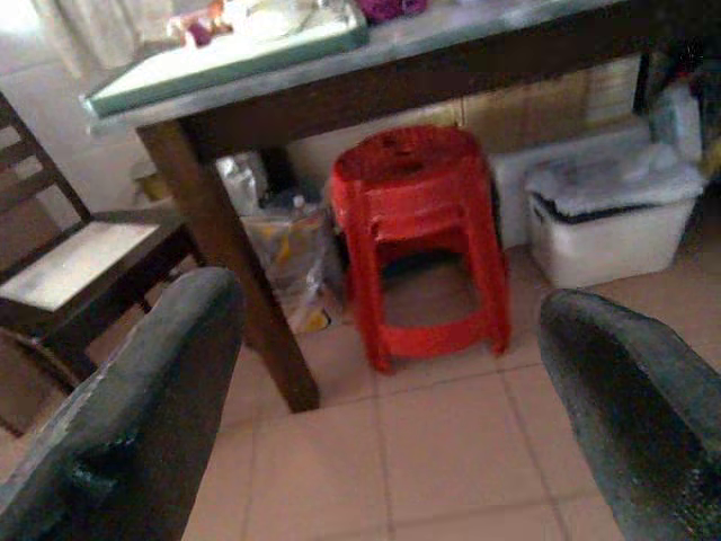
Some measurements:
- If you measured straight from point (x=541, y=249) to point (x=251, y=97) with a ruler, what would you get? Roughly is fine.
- roughly 33 in
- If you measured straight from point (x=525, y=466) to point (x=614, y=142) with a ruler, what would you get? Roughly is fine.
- roughly 30 in
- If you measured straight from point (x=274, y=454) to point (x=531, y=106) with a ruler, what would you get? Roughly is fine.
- roughly 39 in
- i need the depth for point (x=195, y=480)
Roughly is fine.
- roughly 3 in
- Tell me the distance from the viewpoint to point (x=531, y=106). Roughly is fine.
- roughly 42 in
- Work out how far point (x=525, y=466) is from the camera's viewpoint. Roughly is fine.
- roughly 32 in
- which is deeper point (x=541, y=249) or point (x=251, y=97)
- point (x=541, y=249)
